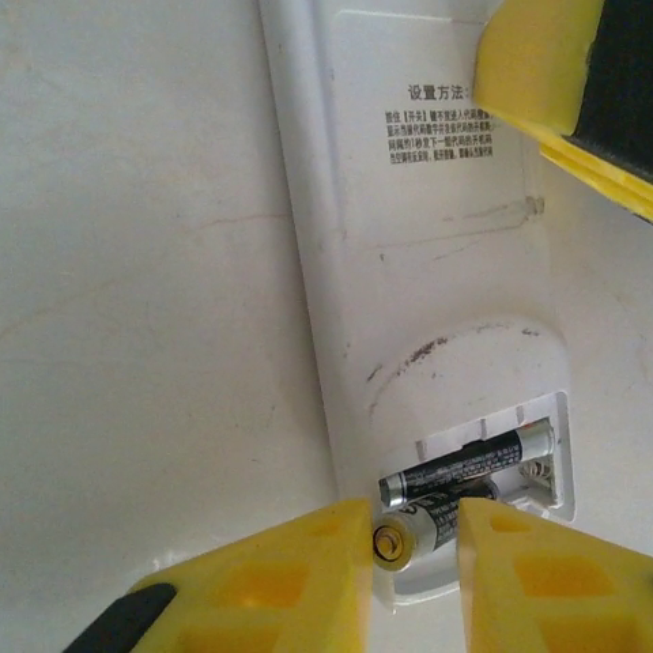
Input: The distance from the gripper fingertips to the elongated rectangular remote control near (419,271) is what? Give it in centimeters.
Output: 4.6 cm.
